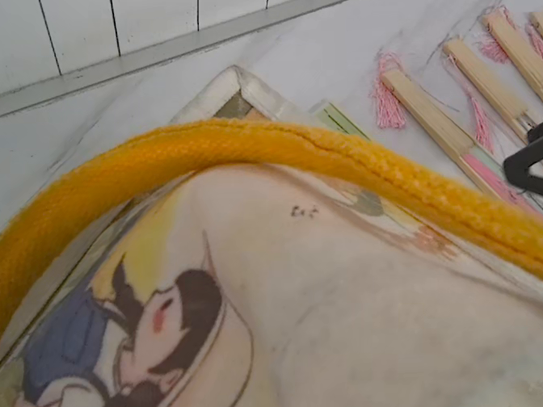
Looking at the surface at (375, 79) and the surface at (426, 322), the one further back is the surface at (375, 79).
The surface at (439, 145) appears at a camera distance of 18 inches.
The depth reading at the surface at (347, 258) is 4 inches.
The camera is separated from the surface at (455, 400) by 3 inches.
